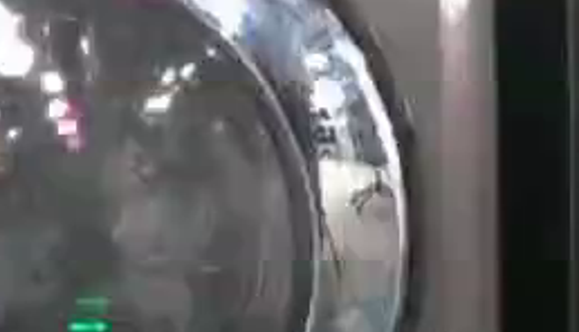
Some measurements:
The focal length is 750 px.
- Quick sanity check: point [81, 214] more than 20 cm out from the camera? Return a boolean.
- true
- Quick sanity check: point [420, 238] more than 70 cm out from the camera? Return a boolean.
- false
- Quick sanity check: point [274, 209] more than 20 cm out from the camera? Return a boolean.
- true
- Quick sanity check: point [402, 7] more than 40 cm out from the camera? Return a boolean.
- true
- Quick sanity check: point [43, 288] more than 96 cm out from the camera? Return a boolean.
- false
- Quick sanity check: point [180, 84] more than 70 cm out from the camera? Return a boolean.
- false
